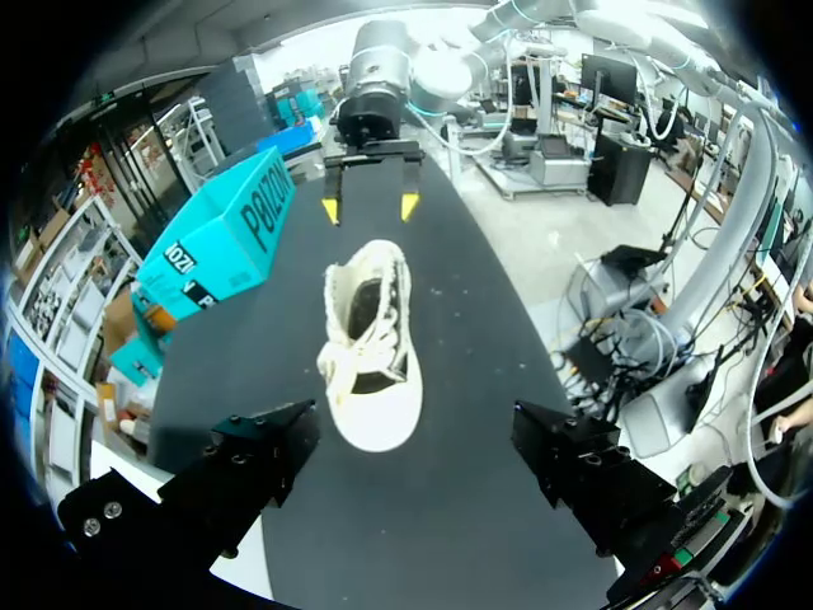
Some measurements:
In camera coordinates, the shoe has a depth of 23.3cm.
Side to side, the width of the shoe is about 9.0cm.
